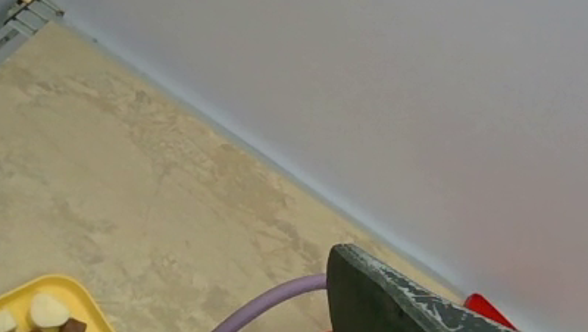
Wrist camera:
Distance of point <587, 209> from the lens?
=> About 82.3 centimeters
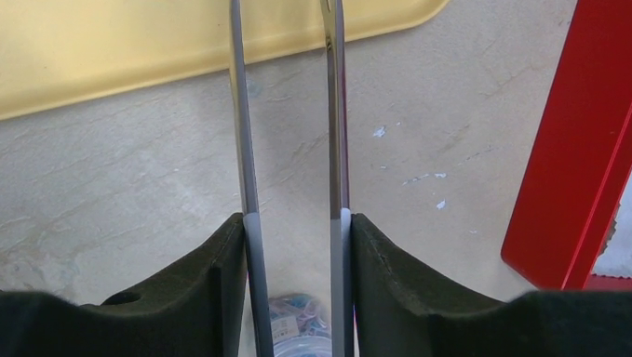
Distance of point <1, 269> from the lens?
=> About 21.9 centimeters
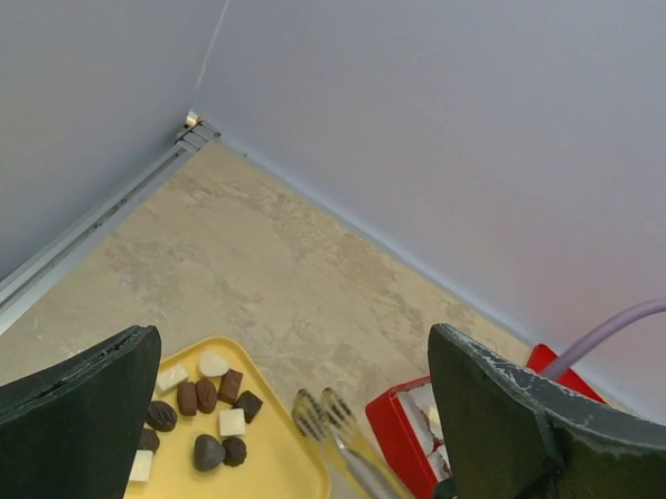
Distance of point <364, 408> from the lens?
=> About 60.6 centimeters
